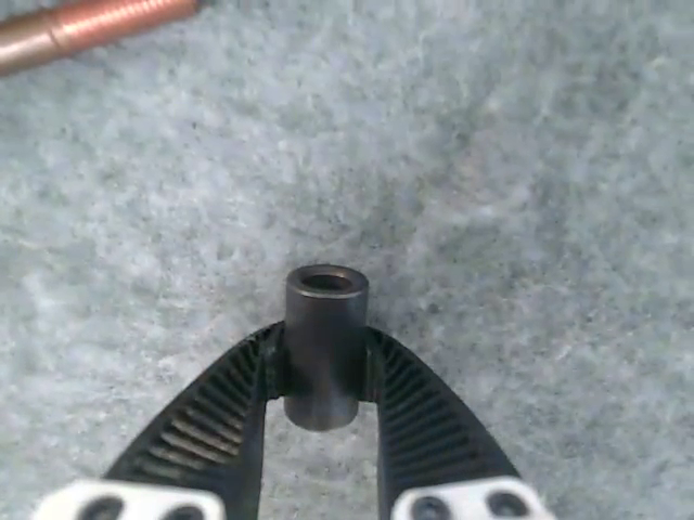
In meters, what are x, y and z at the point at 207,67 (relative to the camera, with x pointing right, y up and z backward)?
(-0.035, 0.045, -0.114)

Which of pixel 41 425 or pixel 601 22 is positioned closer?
pixel 601 22

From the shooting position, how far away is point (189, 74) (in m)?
0.114

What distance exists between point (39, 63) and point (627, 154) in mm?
136

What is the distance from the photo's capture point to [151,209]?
0.123 meters

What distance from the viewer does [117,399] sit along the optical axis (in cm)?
13.6

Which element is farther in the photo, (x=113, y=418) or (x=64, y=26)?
(x=113, y=418)

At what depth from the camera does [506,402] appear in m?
0.138

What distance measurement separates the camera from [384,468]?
0.278 ft

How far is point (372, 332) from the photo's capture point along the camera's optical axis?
0.409 feet

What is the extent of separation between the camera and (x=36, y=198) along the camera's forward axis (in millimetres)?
121

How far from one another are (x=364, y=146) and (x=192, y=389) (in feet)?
0.221

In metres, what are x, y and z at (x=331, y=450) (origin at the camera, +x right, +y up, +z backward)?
(-0.008, -0.054, -0.140)

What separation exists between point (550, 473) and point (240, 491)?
10.4cm

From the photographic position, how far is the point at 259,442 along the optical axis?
91mm

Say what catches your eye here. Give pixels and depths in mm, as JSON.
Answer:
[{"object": "dark sleeve", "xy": [324, 315], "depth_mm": 106}]

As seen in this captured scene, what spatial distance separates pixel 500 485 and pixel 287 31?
4.03 inches
